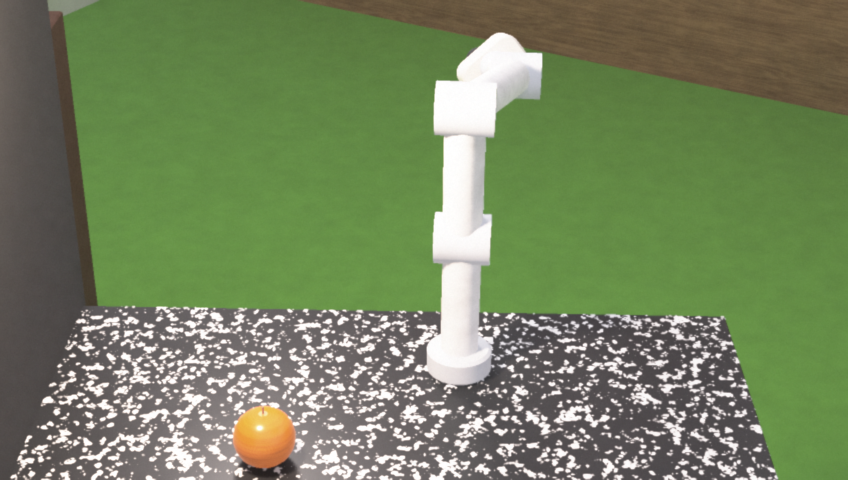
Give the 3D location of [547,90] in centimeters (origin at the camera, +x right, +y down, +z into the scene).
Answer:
(41.6, -50.3, 468.5)

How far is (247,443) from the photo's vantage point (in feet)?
5.342

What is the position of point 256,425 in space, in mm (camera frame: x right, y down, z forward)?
(-196, 217, 1631)

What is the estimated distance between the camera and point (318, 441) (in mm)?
1711

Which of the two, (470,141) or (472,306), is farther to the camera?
(472,306)

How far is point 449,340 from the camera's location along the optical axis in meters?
1.806

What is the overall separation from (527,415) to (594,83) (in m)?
3.107

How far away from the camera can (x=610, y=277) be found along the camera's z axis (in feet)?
11.858

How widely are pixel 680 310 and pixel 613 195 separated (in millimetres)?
628

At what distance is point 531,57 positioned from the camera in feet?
6.333

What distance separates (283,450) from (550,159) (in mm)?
2687

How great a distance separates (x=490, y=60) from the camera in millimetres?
2012

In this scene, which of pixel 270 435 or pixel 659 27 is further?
pixel 659 27

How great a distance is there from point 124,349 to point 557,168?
8.041 ft

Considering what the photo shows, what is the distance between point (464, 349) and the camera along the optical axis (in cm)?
180.9

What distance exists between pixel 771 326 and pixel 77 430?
2125 mm

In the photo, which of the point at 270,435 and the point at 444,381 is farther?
the point at 444,381

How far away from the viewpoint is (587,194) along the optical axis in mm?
4023

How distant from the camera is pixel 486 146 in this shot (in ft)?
14.095

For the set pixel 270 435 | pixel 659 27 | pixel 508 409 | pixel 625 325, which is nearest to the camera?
pixel 270 435

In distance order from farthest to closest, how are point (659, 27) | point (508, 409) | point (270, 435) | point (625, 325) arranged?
point (659, 27)
point (625, 325)
point (508, 409)
point (270, 435)

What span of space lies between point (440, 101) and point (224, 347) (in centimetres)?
50.5

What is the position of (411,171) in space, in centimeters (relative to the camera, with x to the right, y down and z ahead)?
(-3.7, -20.4, 413.9)
